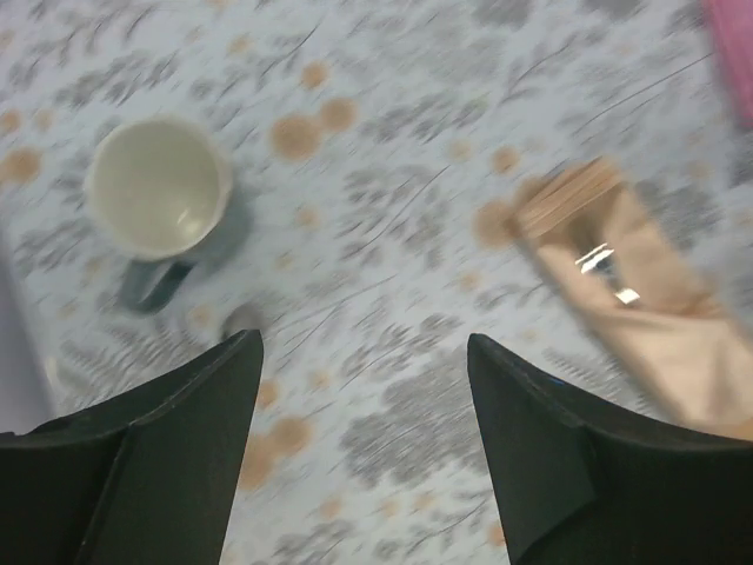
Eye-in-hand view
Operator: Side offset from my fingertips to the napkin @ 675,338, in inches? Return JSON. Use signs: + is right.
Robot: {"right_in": 9.6}
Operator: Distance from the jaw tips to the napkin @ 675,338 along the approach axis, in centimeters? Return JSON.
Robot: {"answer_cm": 12.0}
